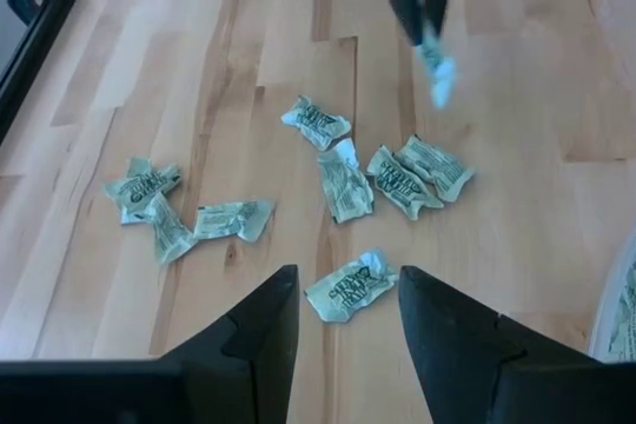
1. Moving the green-white paper packet @ [350, 289] toward the pale green packet @ [237, 218]: up or down, as seen in the picture? Return JSON.
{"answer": "up"}
2. In the photo, is the green-white paper packet @ [350, 289] right or left of the pale green packet @ [237, 218]? Return JSON.
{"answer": "right"}
3. Hey, if I nudge the gripper 8 inches forward, are the fingertips going to end up short of the green-white paper packet @ [350, 289]? Return JSON.
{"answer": false}
